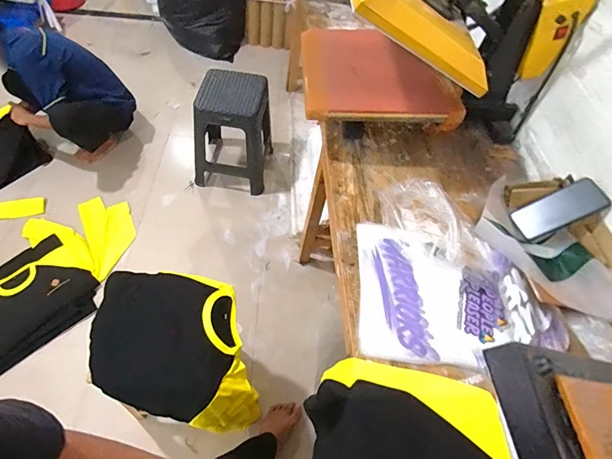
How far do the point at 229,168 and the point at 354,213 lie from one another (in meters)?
1.00

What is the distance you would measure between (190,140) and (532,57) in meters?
1.37

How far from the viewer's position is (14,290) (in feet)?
4.55

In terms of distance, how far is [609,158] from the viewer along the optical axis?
85.1 centimetres

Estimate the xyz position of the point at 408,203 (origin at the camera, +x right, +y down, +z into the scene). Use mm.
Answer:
(244, -62, 920)

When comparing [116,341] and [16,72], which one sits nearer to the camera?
[116,341]

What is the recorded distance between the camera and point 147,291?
996mm

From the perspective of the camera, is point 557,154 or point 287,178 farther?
point 287,178

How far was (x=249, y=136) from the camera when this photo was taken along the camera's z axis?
1528 millimetres

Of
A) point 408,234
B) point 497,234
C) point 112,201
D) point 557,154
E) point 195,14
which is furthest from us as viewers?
point 195,14

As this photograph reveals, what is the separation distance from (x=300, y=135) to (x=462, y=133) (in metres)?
0.95

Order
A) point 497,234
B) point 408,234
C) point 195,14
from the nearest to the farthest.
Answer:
point 497,234 < point 408,234 < point 195,14

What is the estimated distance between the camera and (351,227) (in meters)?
0.88

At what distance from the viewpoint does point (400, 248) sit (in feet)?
2.80

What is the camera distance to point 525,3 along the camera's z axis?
889mm

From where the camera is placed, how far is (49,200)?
5.329ft

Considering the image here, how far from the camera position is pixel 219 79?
1.48m

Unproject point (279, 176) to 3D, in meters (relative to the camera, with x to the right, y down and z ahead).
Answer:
(-0.136, -0.264, 1.819)

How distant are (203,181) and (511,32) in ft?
4.24

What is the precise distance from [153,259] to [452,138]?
130.7 cm

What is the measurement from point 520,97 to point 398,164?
1.148ft

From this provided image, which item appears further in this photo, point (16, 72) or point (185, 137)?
point (185, 137)

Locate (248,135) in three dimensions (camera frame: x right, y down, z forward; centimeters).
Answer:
(-24.3, -39.2, 151.8)
